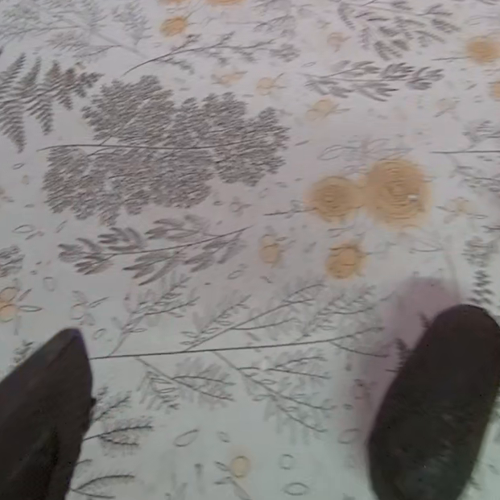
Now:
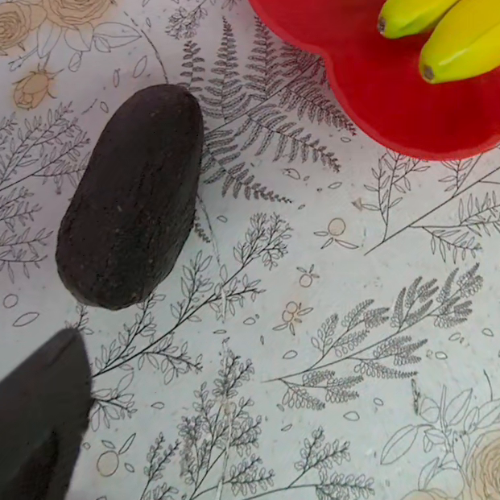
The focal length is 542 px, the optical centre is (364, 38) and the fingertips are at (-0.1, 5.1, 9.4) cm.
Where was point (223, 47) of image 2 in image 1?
out of view
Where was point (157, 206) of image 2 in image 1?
[476, 431]
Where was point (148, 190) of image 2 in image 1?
[472, 412]
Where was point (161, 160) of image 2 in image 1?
[483, 386]
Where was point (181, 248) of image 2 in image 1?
[464, 484]
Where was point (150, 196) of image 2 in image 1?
[472, 419]
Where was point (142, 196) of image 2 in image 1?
[468, 415]
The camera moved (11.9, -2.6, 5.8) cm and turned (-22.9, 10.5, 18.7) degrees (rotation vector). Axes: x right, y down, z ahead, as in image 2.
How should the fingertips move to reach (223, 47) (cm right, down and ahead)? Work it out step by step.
Same point in image 1: out of view, so can't triangulate
Depth ≈ 29.5 cm
Right of the camera = (x - centre x) · depth / focal length = (223 - 364) · 29.5 / 542 = -7.7 cm
Down from the camera = (y - centre y) · depth / focal length = (47 - 38) · 29.5 / 542 = 0.5 cm
Offset = (right, down, depth) - fingertips = (-7.7, 0.5, 29.5) - (-0.1, 5.1, 9.4) = (-7.6, -4.6, 20.1) cm
Between the fingers? no
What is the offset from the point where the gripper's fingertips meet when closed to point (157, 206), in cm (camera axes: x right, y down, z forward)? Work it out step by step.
Same point in image 1: (476, 431)
Lens distortion: small
Without the rotation = (476, 431) rotated by (22.9, -10.5, -18.7) degrees = (432, 130)
Shift in x = 432 - 157 = 275 px
Pixels from centre = 432 - 364 = 68 px
Depth = (focal length · move right - pixels from centre · move ahead) / shift = (542 · 11.9 - 68 · 5.8) / 275 = (6449.8 - 394.4) / 275 = 6055.4 / 275 = 22.0 cm
Right of the camera ≈ -8.4 cm
Down from the camera ≈ 6.4 cm
Offset = (right, down, depth) - fingertips = (-8.4, 6.4, 22.0) - (-0.1, 5.1, 9.4) = (-8.3, 1.3, 12.6) cm
Between the fingers? no
